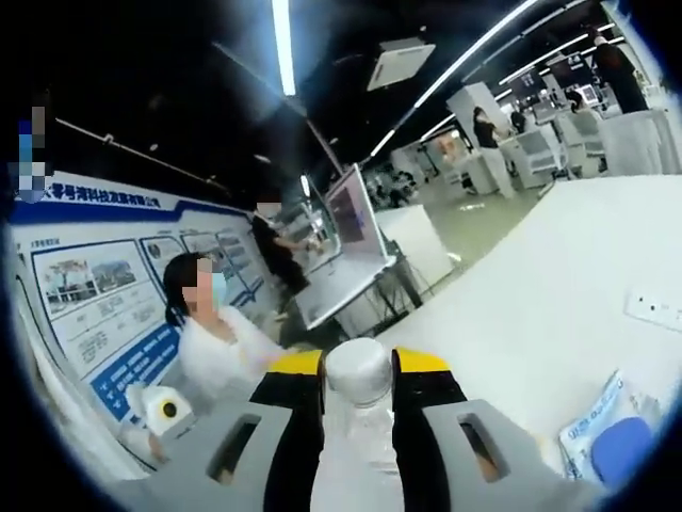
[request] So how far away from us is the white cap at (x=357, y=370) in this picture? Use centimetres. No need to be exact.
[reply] 9
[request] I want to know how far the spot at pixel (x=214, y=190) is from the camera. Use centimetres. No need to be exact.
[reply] 372
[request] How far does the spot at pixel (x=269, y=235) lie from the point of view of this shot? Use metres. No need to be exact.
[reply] 2.18
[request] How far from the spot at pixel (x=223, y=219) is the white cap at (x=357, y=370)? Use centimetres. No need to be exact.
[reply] 451
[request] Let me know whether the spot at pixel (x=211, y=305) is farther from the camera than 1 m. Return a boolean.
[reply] False
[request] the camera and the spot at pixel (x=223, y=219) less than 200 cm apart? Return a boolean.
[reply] False
